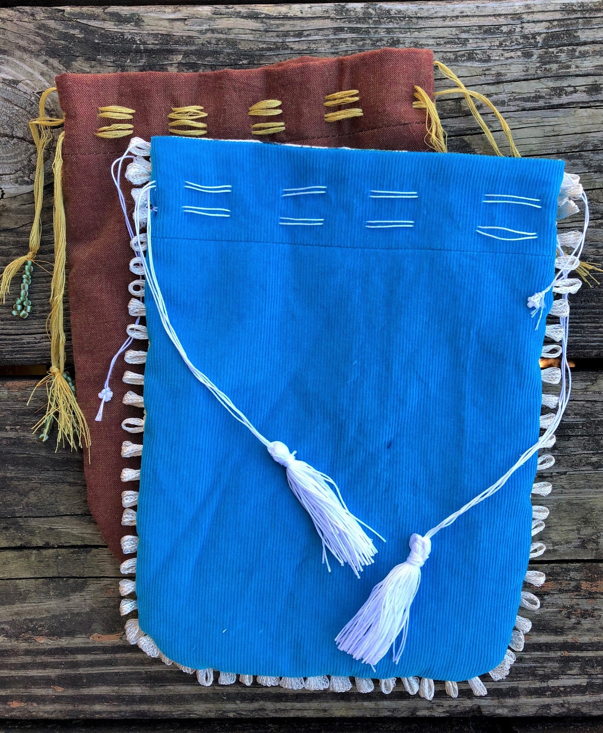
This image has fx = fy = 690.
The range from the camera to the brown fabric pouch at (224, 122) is 10.5 in.
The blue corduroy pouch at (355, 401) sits 10.0 in from the camera.
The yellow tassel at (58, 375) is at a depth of 11.0 in.
